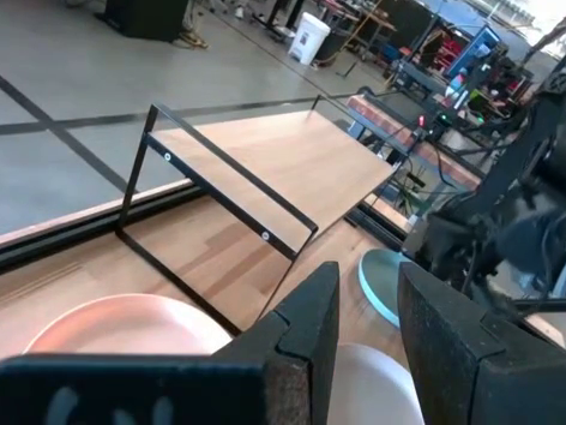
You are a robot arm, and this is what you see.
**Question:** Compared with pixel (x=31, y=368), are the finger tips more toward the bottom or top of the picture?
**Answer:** top

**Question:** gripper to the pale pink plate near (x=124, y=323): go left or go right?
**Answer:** left

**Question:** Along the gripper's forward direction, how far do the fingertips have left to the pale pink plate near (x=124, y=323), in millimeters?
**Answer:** roughly 223 mm

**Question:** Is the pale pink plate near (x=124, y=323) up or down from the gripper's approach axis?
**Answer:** down

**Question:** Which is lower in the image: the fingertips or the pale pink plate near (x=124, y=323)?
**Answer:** the pale pink plate near (x=124, y=323)

